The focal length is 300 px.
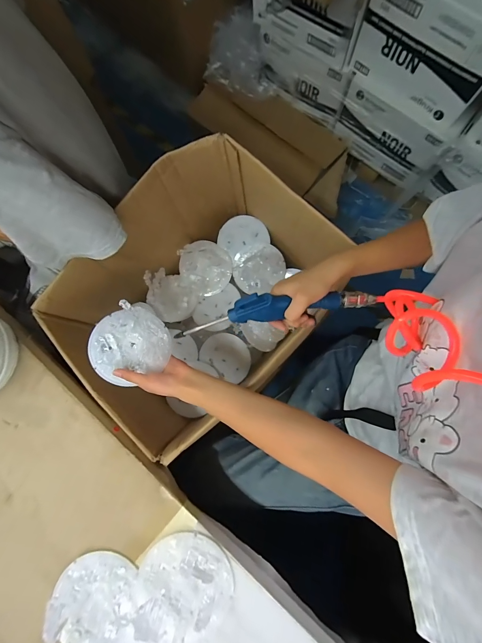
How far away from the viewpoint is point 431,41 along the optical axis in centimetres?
80.3

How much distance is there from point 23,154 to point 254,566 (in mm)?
613

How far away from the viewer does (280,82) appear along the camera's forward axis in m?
1.187

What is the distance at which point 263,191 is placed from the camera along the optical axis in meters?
0.594

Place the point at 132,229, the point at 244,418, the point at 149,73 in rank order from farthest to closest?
the point at 149,73, the point at 132,229, the point at 244,418

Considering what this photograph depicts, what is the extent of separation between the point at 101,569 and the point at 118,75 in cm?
185.1

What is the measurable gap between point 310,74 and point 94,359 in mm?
1209

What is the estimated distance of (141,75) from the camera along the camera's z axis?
143.5 centimetres

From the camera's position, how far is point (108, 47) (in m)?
1.393

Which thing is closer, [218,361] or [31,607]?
[31,607]

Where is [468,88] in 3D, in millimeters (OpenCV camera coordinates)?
(625, -638, 838)

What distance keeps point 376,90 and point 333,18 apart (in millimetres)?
238

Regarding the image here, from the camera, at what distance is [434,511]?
24.0cm

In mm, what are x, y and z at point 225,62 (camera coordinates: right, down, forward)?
(-59, -981, 1155)

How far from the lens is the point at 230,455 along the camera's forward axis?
0.616 metres

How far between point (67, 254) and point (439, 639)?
0.590 m

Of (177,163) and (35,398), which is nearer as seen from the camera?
(35,398)

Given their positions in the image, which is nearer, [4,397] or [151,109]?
[4,397]

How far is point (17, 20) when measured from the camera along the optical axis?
41.6cm

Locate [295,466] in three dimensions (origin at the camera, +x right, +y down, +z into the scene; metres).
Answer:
(0.064, 0.171, 0.359)

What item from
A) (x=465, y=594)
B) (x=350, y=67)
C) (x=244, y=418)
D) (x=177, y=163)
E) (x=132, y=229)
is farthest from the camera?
(x=350, y=67)

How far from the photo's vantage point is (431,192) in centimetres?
117.3

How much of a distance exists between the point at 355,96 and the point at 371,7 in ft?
0.741
